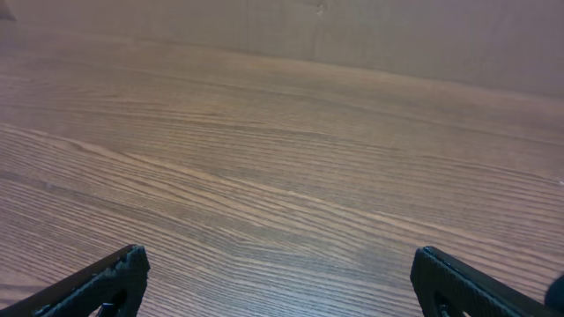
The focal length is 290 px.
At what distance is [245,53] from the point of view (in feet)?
2.089

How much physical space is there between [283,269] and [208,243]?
0.074m

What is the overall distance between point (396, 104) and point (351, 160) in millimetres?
182

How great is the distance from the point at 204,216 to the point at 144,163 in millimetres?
119

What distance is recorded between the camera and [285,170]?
0.349m

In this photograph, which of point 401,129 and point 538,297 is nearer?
point 538,297

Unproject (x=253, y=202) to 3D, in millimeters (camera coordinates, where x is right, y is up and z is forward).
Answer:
(-28, -49, 308)

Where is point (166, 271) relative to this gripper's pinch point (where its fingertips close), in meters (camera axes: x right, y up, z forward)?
(-0.097, -0.064, 0.152)

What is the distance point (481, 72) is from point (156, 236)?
611mm

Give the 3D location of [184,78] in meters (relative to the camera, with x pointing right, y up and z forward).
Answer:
(-0.177, 0.147, 0.532)

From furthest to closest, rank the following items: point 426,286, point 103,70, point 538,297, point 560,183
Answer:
point 103,70 > point 560,183 > point 538,297 > point 426,286

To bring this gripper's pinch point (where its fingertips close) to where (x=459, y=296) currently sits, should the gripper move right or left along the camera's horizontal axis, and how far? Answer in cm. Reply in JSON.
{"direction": "right", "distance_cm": 4.6}

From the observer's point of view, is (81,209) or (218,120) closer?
(81,209)

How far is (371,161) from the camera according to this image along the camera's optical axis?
1.196 ft

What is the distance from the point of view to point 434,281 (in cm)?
8.3

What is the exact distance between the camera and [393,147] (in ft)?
1.274

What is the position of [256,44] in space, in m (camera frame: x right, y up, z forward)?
(-0.050, 0.248, 0.626)

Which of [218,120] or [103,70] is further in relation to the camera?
[103,70]

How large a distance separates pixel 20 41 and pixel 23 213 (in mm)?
591

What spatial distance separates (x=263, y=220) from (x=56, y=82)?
0.484m

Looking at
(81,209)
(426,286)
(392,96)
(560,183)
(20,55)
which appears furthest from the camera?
(20,55)

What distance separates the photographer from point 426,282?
0.088 meters

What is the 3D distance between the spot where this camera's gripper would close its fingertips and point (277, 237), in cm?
18.6

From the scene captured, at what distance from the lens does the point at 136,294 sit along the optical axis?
8.9cm

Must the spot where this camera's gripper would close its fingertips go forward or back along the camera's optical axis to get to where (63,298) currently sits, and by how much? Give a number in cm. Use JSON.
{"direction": "back", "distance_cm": 3.5}

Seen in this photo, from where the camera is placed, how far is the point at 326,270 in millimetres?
251

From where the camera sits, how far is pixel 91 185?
32.1cm
